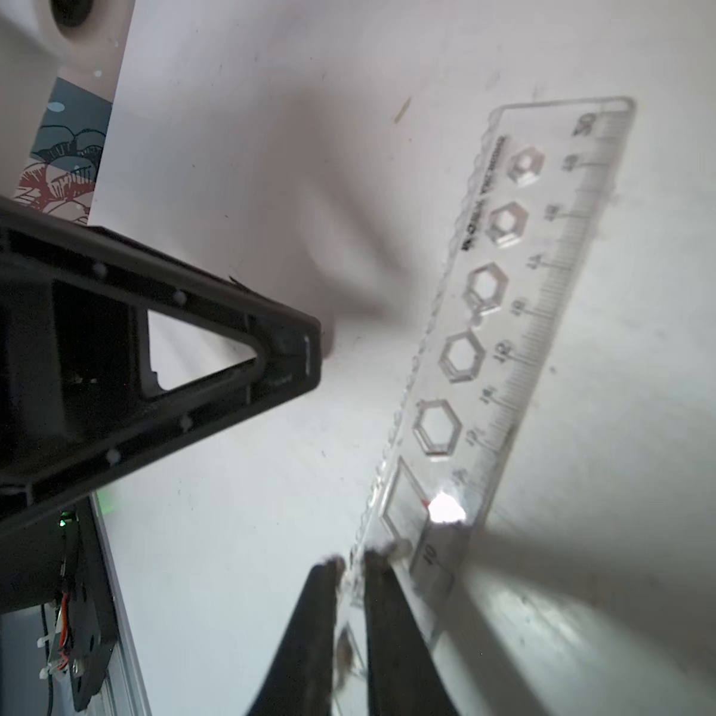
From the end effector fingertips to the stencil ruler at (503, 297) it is 72 mm.
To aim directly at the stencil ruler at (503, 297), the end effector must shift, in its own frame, up.
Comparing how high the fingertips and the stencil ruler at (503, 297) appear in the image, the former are lower.
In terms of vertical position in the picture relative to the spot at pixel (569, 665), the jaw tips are further up.
